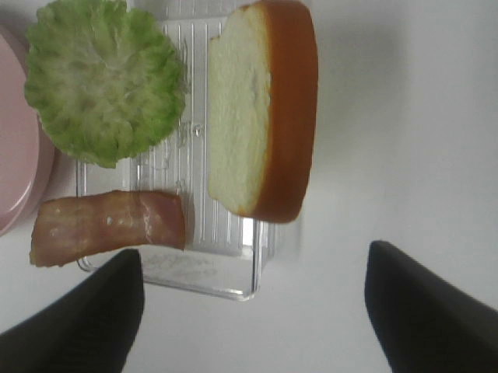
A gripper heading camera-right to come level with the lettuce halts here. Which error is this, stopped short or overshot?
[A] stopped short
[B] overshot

B

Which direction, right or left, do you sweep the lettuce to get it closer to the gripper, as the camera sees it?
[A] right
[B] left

A

